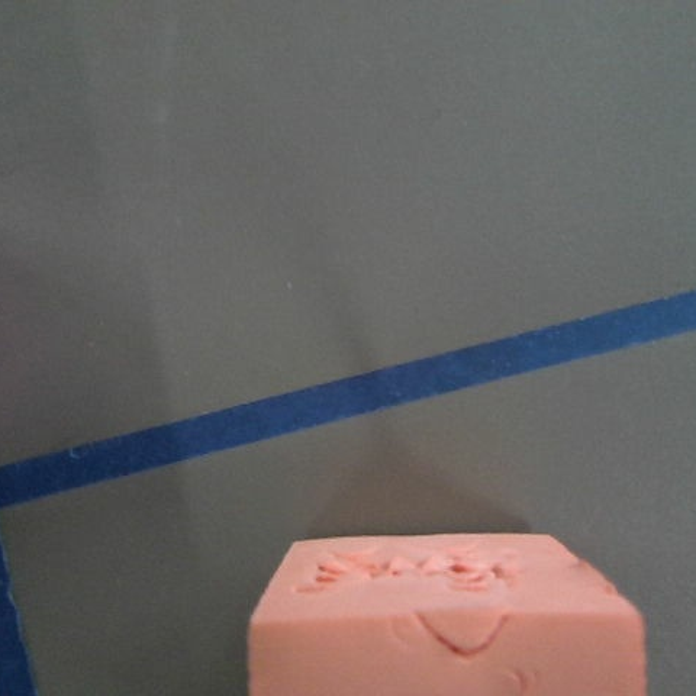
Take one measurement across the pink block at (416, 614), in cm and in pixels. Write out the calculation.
Real size ~ 6.3 cm
Edges: (253, 614), (640, 614)
Size in pixels = 640 - 253 = 387 px
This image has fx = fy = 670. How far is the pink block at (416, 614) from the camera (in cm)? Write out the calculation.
Depth = focal length * real size / size in pixels = 670 * 6.3 / 387 = 10.9 cm
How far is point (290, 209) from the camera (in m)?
0.17
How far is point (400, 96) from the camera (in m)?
0.17
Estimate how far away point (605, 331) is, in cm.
17.1
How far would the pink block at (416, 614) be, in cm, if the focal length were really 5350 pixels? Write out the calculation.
Depth = focal length * real size / size in pixels = 5350 * 6.3 / 387 = 87.1 cm
